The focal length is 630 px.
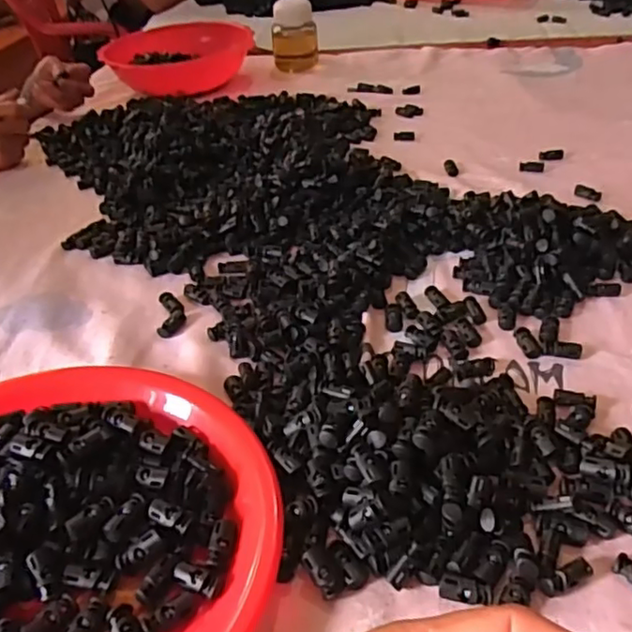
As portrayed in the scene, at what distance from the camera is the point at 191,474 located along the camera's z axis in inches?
14.78

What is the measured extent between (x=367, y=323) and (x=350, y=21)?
35.10 inches

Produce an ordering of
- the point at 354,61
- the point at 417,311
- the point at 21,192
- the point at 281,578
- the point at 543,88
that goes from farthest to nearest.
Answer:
the point at 354,61 → the point at 543,88 → the point at 21,192 → the point at 417,311 → the point at 281,578

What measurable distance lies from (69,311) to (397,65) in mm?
690

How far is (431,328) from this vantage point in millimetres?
495

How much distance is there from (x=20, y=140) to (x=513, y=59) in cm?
72.7

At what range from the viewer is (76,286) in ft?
1.872

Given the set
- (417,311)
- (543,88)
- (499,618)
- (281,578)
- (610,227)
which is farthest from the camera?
(543,88)

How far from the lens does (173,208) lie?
2.159 ft

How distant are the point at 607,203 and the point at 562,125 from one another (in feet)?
0.667

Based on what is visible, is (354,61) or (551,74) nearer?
(551,74)

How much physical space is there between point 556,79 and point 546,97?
7.0 cm

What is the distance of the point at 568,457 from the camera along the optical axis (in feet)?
1.268

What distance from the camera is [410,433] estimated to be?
0.376 meters

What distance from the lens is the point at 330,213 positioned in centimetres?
62.0

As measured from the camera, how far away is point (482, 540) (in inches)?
13.64

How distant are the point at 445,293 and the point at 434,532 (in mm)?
231

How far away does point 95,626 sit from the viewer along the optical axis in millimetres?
312

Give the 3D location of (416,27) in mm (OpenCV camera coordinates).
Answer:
(183, -525, 1138)

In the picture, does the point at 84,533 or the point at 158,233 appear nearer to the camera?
the point at 84,533

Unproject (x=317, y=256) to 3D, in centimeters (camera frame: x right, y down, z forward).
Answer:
(0.1, -5.3, 55.8)

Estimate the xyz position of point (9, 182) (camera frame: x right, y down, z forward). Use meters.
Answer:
(-0.370, -0.162, 0.757)
